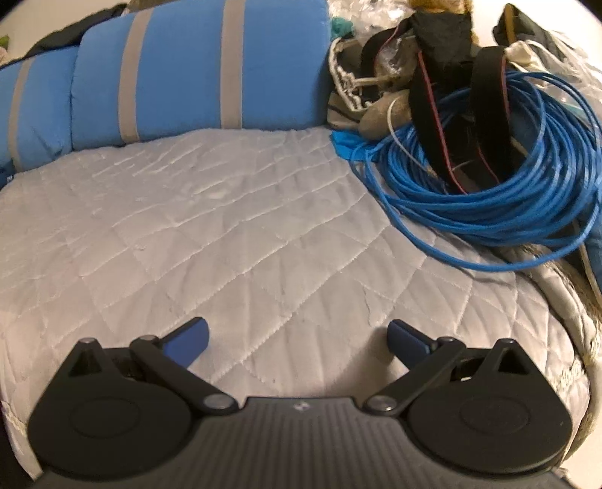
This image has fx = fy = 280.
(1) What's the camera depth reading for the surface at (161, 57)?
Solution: About 400 millimeters.
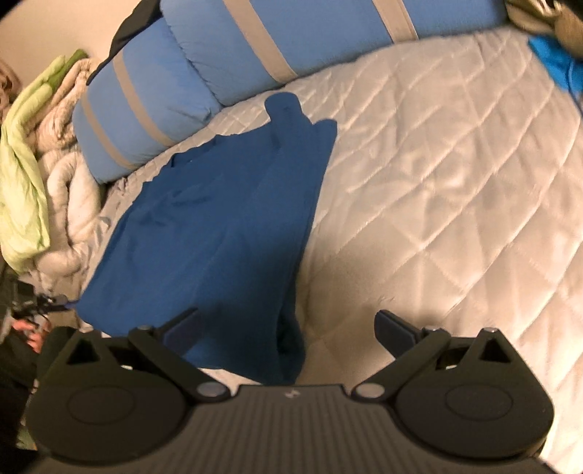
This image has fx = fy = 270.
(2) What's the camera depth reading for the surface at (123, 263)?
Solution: About 384 millimeters.
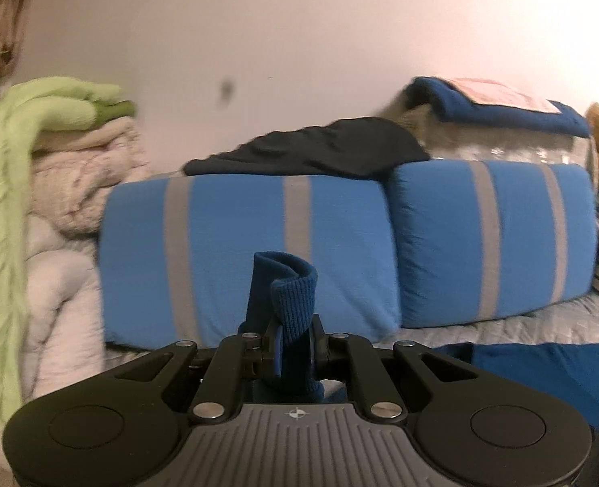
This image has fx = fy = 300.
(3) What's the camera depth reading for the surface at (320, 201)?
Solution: About 514 millimeters.
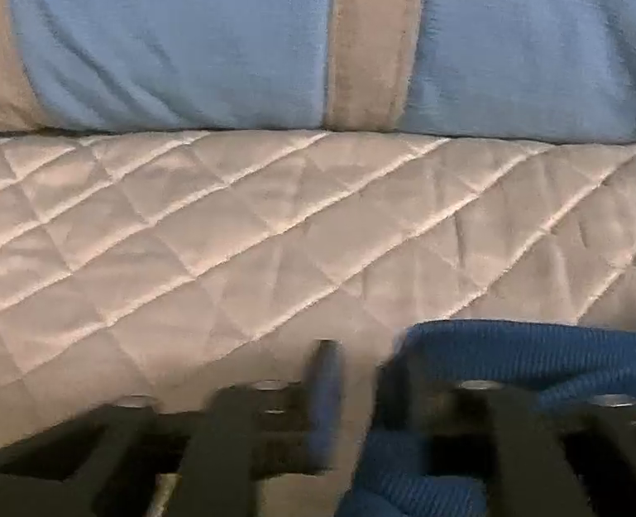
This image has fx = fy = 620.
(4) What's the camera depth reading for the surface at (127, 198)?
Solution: About 302 millimeters.
